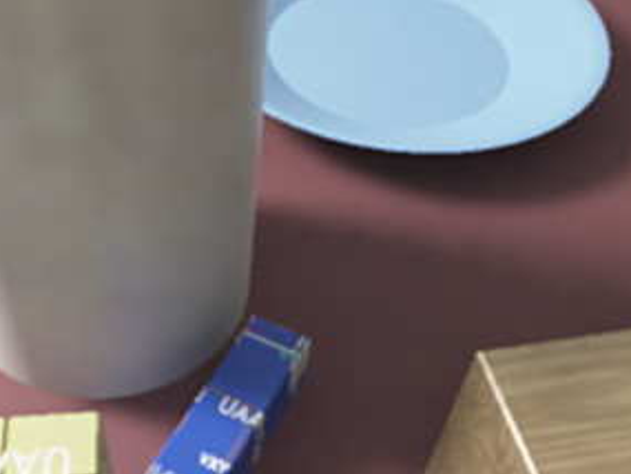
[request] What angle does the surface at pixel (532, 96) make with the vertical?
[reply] 62°.
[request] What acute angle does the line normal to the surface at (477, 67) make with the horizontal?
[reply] 90°.
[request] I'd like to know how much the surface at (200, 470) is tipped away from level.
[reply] 0°.
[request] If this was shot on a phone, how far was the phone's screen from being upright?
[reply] 46°.
